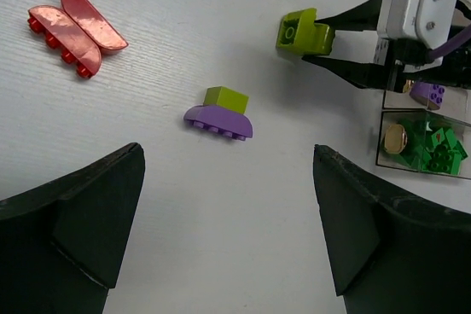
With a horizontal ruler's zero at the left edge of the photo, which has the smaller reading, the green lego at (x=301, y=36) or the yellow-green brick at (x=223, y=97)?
the yellow-green brick
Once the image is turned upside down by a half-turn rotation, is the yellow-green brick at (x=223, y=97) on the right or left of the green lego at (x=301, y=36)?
right
